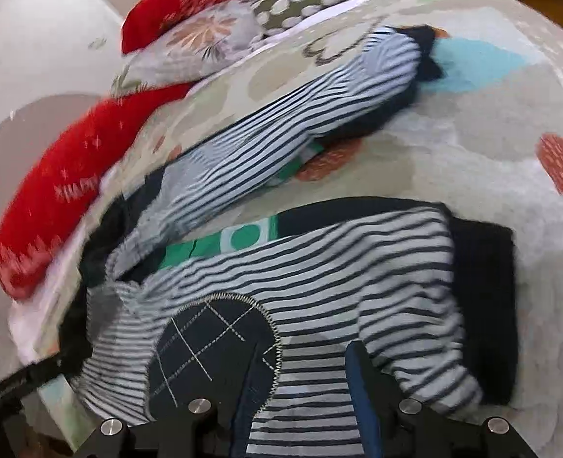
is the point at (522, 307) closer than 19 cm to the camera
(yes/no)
Yes.
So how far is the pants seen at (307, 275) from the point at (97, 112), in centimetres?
Just about 85.1 cm.
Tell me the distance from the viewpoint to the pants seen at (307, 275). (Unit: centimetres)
I'd say 14.1 cm.
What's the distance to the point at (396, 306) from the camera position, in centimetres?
9.8 cm or so.
